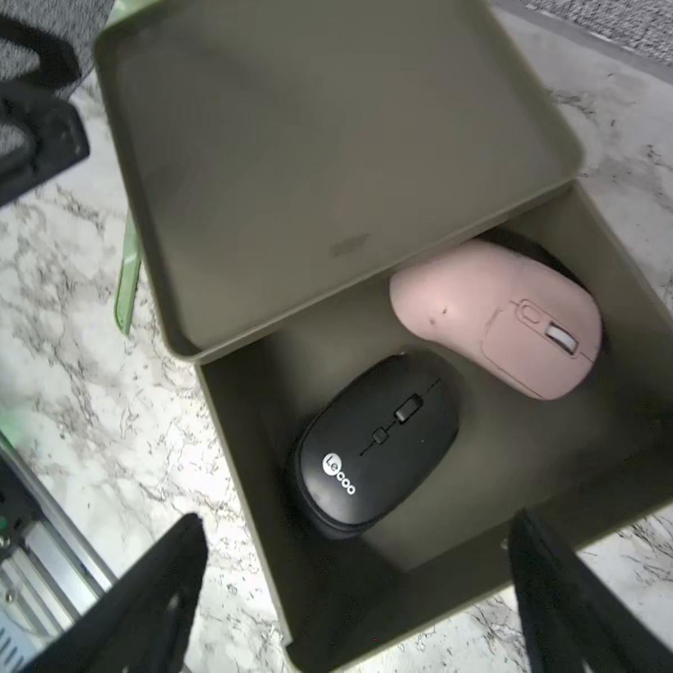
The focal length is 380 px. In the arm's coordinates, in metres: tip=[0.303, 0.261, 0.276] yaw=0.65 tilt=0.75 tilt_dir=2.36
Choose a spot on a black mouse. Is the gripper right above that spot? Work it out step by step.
Black mouse: pixel (381, 436)
Going straight down, the gripper lands at: (375, 497)
Offset right in the image ≈ 0.003 m
Offset up in the image ≈ 0.027 m
Image right, in the arm's axes = (cos(yaw), sin(yaw)) = (cos(0.65), sin(0.65)) = (0.796, 0.605)
Image up, in the arm's axes = (-sin(yaw), cos(yaw)) = (-0.605, 0.796)
Move = offset right * image right + offset up * image up = 0.003 * (0.796, 0.605) + 0.027 * (-0.605, 0.796) = (-0.014, 0.023) m
Goal = tip + move = (0.303, 0.261) + (-0.014, 0.023) = (0.289, 0.284) m
Length of the move = sqrt((-0.014)^2 + 0.023^2) = 0.027 m
Lined up (within 0.02 m)? 0.027 >= 0.02, so no
